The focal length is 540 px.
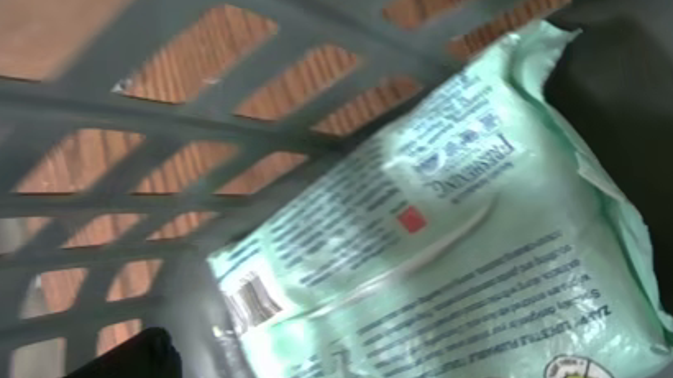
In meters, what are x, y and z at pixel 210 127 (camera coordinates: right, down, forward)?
(-0.025, -0.012, 0.110)

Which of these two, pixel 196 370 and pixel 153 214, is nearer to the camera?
pixel 153 214

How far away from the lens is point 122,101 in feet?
0.303

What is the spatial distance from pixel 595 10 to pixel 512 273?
5.9 centimetres

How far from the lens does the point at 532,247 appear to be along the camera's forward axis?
0.327ft

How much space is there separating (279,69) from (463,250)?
5.2 centimetres

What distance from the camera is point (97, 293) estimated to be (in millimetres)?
168

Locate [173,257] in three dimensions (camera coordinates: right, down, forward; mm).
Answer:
(-50, 21, 175)

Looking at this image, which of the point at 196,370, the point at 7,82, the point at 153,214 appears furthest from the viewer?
the point at 196,370

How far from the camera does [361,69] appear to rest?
10.6 cm

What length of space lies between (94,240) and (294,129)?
64 mm

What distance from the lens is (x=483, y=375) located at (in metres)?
0.112

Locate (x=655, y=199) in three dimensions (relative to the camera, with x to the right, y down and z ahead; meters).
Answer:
(0.070, 0.002, 0.108)

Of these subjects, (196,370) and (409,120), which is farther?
(196,370)

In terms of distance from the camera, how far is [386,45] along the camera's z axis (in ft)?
0.327

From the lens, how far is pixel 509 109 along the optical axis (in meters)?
0.102

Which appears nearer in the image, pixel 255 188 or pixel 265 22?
pixel 265 22

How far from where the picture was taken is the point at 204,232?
0.552 ft

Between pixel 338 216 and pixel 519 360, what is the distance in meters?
0.052

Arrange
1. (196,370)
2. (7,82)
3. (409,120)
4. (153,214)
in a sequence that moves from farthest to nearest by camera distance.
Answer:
(196,370) → (153,214) → (409,120) → (7,82)

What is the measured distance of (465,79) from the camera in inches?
4.25

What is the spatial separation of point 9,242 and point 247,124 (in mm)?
62

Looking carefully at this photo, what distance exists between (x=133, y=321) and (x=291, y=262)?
0.242ft
